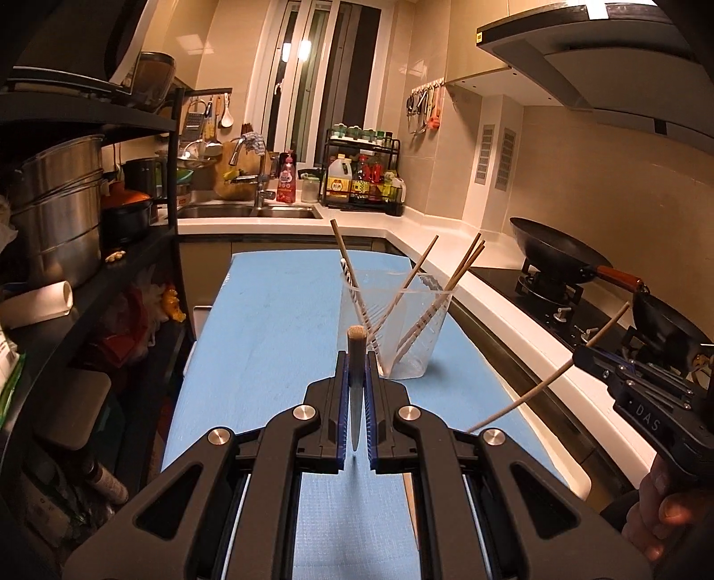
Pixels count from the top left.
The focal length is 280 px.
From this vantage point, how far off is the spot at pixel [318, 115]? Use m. 1.349 meters
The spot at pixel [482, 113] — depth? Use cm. 100.3 centimeters
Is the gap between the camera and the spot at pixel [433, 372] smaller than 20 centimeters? no
